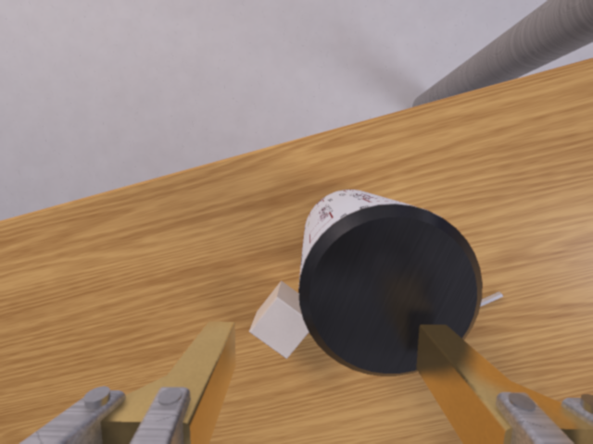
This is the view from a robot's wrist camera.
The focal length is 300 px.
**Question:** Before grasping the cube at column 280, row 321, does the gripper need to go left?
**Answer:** Yes.

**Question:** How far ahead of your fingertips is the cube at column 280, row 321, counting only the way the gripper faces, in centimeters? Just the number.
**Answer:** 9.7

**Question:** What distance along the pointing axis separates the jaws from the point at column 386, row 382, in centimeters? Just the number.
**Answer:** 12.8

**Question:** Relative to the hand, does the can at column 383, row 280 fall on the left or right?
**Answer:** right

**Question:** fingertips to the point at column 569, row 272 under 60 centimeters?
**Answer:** Yes.

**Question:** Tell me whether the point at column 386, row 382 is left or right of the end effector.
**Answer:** right

